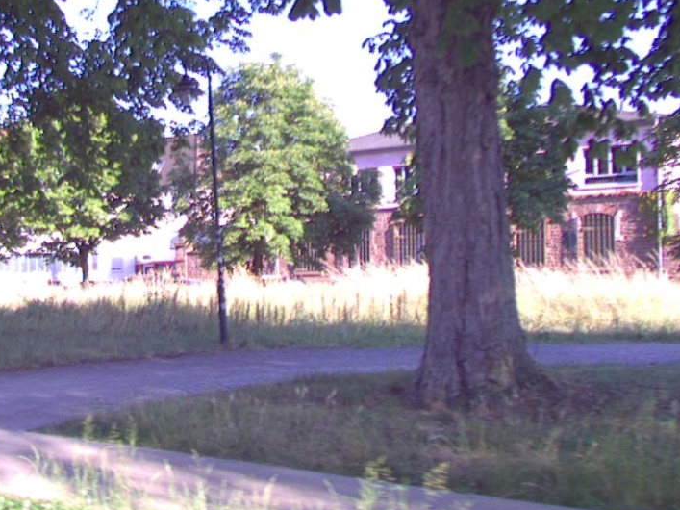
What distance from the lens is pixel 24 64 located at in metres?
14.0

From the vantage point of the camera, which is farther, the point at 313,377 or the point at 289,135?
the point at 289,135

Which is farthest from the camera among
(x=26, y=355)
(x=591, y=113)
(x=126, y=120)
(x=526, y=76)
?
(x=126, y=120)

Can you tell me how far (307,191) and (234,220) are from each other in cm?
484

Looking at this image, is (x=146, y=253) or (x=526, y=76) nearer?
(x=526, y=76)

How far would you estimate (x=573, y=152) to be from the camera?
10.2 metres

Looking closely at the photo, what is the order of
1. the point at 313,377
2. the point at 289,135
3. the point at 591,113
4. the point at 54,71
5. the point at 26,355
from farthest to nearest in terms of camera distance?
the point at 289,135, the point at 54,71, the point at 26,355, the point at 591,113, the point at 313,377

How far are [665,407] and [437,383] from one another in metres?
1.70

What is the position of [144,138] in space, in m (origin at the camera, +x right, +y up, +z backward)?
(-3.01, 1.77, -14.60)

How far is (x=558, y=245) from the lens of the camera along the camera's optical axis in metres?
47.3

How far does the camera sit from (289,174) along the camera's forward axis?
38.2 metres

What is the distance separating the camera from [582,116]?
34.3 ft

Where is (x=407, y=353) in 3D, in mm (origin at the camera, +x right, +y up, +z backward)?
(804, -1228, -12726)

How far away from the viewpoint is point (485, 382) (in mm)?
8114

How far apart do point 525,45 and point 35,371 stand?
7.42 meters

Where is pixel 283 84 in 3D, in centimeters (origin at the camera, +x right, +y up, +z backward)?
(-232, 653, -3822)

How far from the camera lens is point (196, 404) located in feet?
27.9

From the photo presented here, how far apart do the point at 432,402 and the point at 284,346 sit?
19.3ft

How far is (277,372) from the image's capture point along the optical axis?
10.6 metres

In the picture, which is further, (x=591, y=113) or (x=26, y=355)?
(x=26, y=355)

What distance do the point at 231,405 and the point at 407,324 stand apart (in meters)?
9.35

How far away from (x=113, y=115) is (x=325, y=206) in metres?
22.8

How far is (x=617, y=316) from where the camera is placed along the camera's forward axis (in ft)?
53.4
